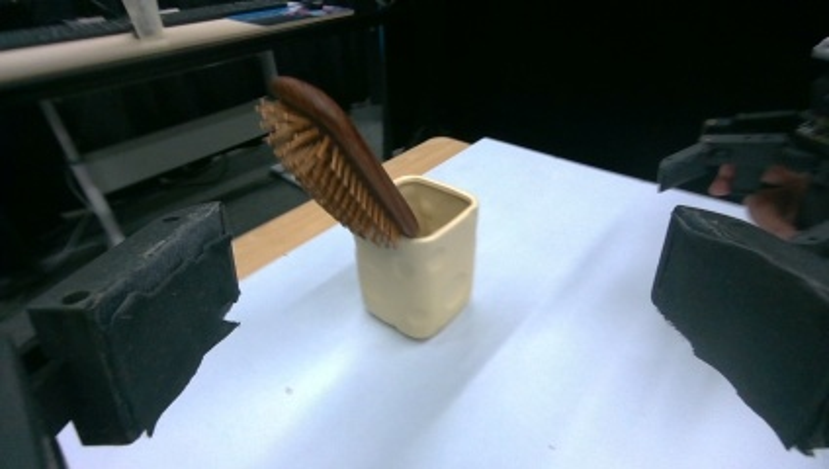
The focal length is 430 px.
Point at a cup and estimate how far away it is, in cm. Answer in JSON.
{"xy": [415, 274], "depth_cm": 31.4}
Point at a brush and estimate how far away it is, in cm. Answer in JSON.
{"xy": [317, 143], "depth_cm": 23.2}
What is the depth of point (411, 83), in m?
1.502
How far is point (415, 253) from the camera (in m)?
0.302
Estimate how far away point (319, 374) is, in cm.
34.2
